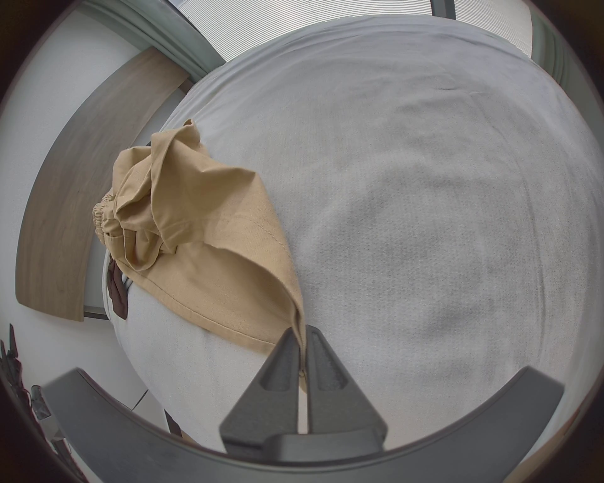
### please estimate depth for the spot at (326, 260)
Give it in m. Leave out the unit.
0.104

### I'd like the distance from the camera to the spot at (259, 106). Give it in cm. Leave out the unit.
20.1

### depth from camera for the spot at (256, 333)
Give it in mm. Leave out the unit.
105

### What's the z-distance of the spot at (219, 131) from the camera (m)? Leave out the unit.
0.226

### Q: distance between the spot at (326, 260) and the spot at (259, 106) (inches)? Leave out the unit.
10.0

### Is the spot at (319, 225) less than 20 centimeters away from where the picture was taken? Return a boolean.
True

